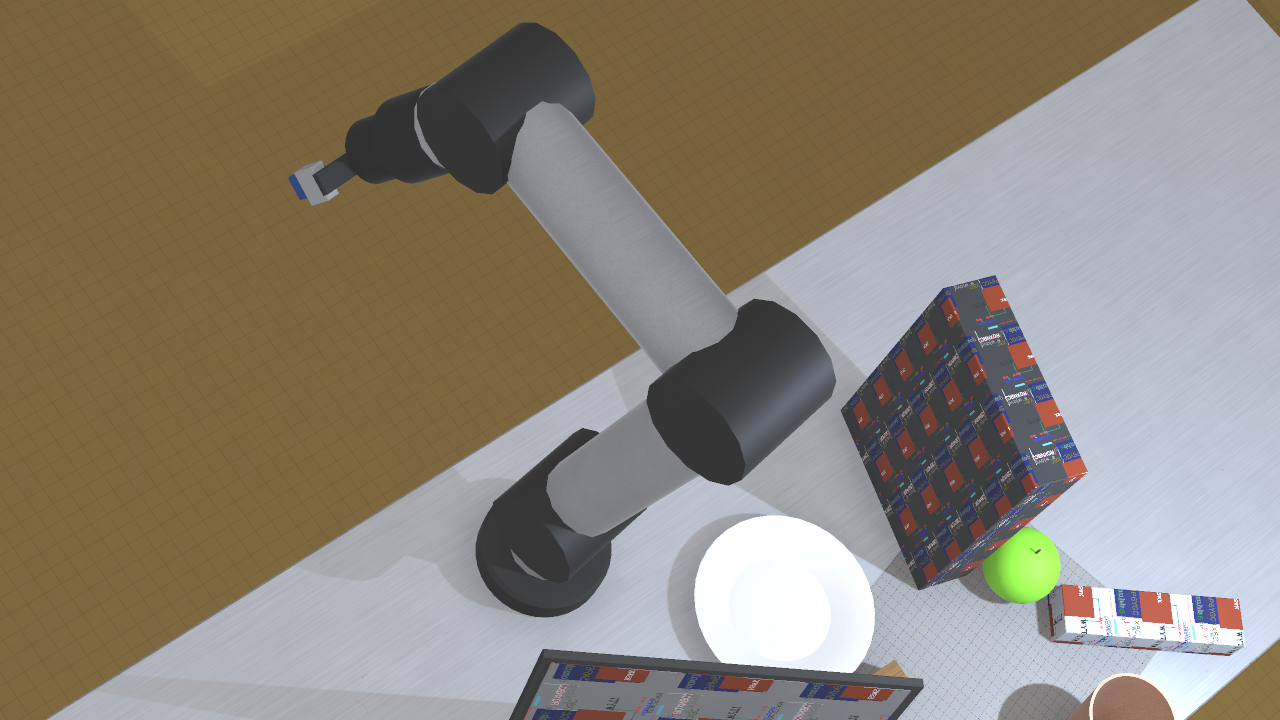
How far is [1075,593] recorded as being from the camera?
209.8 cm

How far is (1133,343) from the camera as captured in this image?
229.1 cm

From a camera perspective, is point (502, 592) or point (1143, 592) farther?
point (1143, 592)

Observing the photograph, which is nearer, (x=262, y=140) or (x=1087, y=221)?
(x=1087, y=221)

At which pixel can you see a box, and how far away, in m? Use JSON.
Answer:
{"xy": [961, 434], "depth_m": 1.944}

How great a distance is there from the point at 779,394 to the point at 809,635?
578 mm

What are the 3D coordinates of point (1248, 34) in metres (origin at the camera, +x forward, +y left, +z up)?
(2.529, -0.739, 0.395)

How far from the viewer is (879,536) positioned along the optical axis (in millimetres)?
2110

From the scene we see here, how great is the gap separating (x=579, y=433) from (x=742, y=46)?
1453 mm

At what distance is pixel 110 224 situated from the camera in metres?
2.83

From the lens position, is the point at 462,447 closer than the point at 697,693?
No

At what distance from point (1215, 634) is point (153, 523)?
132.7cm

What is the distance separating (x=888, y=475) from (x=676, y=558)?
23.4cm

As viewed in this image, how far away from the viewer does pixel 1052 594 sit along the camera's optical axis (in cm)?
211.7

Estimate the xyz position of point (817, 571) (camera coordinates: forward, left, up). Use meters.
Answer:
(2.068, -0.176, -0.210)

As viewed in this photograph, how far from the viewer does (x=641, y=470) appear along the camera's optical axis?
5.466ft

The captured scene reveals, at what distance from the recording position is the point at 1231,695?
9.697 feet

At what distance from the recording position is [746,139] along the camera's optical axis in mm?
3150
